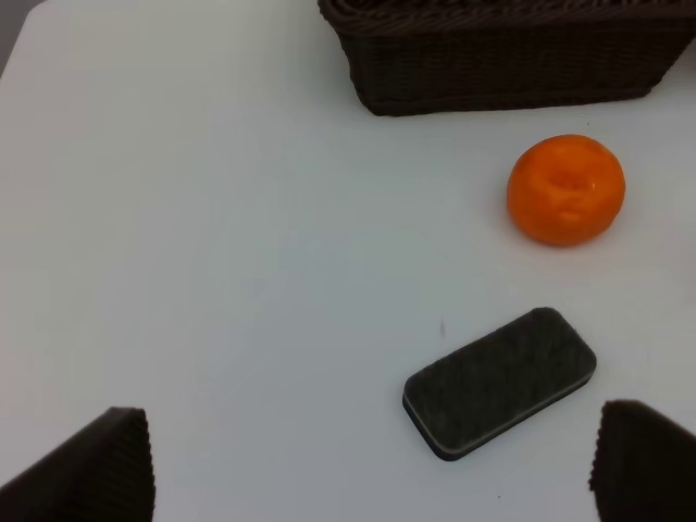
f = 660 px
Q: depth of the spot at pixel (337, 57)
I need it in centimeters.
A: 56.4 cm
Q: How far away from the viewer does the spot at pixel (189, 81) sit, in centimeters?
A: 54.5 cm
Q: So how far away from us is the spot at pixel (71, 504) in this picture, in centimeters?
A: 8.8 cm
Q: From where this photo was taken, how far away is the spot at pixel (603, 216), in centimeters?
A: 42.7 cm
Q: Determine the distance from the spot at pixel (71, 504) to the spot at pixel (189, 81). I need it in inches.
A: 19.7 in
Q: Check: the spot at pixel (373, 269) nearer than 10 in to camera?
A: no
